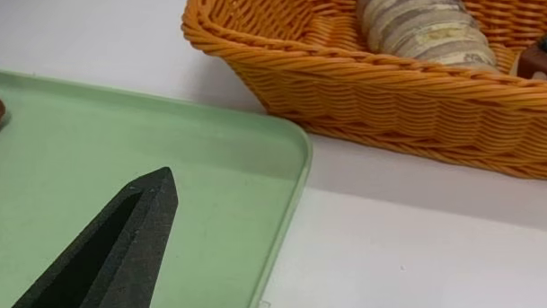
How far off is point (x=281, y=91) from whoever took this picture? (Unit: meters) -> 0.359
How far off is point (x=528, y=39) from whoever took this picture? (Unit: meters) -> 0.429
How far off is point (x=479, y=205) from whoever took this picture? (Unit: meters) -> 0.342
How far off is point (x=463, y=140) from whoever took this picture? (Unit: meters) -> 0.342
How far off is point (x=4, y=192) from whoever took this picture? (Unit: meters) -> 0.372
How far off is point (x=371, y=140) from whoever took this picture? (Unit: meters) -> 0.377
